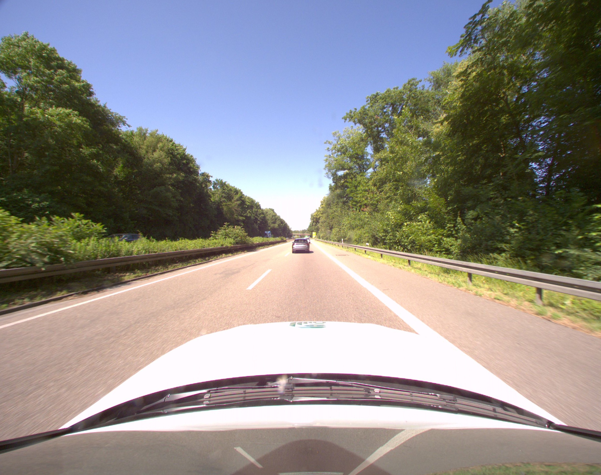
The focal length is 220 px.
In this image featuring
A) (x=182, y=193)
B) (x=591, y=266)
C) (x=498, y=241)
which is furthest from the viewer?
(x=182, y=193)

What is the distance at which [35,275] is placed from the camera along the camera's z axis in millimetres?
5751

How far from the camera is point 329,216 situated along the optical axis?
58315 mm

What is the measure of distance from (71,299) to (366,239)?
73.8 feet

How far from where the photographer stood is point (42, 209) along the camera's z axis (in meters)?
19.5

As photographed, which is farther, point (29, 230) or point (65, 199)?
point (65, 199)

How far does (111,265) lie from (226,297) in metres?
5.32

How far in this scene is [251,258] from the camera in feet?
54.2

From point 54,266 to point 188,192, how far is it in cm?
3870

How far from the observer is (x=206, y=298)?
5.71 meters

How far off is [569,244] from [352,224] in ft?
90.1

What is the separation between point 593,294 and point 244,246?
24.0m

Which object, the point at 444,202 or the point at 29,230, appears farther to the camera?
the point at 444,202

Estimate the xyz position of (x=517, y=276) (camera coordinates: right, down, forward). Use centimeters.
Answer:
(488, 92, 516)

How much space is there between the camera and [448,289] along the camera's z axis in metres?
6.31

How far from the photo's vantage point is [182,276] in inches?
358

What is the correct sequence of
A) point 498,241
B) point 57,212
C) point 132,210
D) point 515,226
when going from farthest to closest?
point 132,210 → point 57,212 → point 498,241 → point 515,226

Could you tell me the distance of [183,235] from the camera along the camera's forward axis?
145 feet

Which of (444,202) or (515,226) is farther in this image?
(444,202)

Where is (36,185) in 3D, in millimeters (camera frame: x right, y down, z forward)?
(-25105, -4654, 21041)

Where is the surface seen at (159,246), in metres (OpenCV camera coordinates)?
(-7.21, 0.53, 11.17)

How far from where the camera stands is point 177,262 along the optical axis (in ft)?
41.8

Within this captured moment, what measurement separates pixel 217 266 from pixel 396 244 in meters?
12.0
